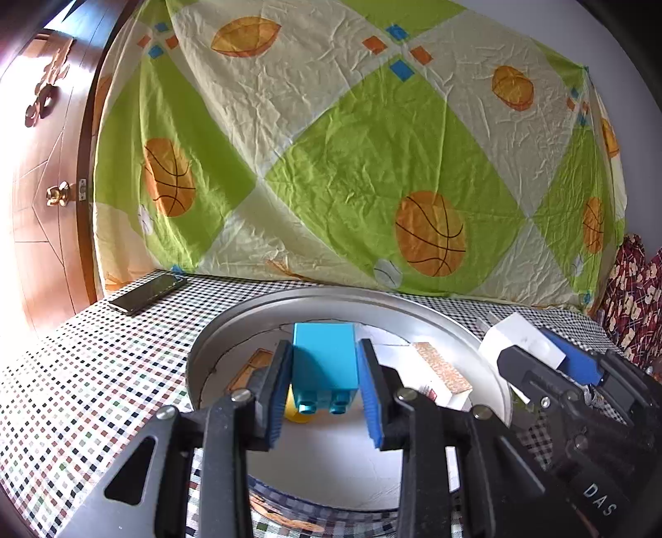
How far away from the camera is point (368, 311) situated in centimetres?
32.2

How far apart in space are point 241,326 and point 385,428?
0.229 metres

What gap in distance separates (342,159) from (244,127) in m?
0.186

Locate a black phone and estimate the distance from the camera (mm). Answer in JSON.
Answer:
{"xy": [149, 291], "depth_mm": 376}

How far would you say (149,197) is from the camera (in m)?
0.406

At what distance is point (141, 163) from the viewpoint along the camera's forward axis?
38.0 cm

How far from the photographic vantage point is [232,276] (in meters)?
0.476

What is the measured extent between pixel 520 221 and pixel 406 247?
0.277m

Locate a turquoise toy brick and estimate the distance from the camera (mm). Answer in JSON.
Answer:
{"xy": [325, 364], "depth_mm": 118}

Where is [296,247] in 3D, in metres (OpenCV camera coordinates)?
(-0.051, -0.066, 0.471)

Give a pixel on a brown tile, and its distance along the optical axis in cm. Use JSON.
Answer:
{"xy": [255, 360], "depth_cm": 23.7}

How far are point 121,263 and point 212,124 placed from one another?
38.5 centimetres

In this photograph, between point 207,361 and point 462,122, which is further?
point 462,122

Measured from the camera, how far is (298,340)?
12.6cm

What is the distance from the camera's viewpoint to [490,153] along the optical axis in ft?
1.197

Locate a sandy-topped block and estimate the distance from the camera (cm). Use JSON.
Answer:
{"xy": [440, 366], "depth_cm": 20.8}

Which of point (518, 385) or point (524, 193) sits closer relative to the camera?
point (518, 385)

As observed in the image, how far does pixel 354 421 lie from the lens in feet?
0.643

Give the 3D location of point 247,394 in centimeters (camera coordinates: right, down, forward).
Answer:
(-2.6, 3.8, 7.9)

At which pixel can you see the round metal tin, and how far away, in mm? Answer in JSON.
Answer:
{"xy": [215, 342], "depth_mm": 228}

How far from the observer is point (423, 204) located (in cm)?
41.1

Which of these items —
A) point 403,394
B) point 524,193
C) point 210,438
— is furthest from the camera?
point 524,193
